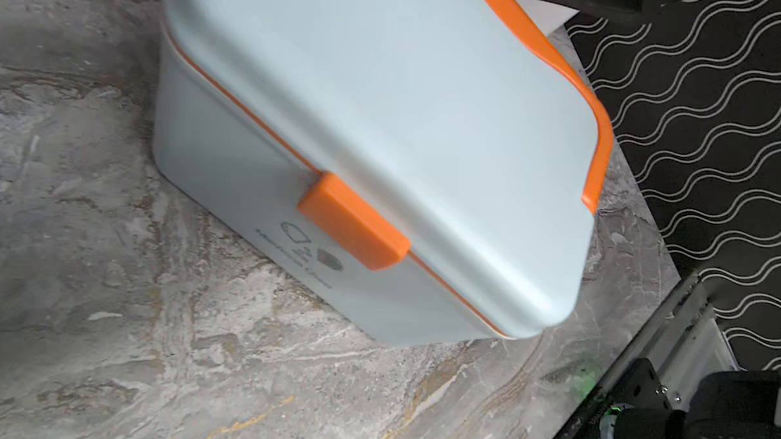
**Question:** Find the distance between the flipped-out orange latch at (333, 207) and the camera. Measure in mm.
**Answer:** About 174 mm

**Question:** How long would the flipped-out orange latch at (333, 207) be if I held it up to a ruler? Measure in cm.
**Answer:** About 4.6 cm

